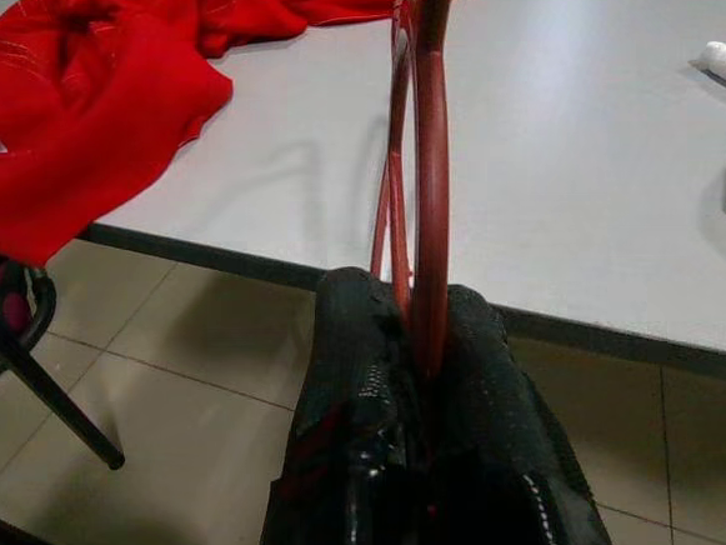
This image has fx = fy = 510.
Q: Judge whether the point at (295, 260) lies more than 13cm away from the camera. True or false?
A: True.
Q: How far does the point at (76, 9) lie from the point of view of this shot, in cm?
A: 32.3cm.
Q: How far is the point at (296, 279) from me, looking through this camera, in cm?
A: 22.5cm.
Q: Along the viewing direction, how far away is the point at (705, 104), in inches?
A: 10.3in.
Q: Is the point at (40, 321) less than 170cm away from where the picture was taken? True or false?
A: True.
